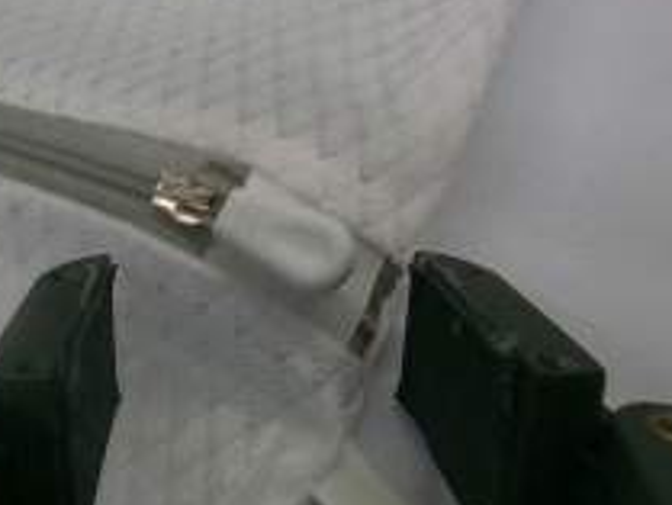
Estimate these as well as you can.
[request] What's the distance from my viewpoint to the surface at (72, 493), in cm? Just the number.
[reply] 6.5
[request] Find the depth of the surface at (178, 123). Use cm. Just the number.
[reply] 12.3
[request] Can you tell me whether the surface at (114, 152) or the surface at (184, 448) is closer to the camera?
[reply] surface at (184, 448)
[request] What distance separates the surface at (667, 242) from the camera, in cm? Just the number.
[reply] 12.4
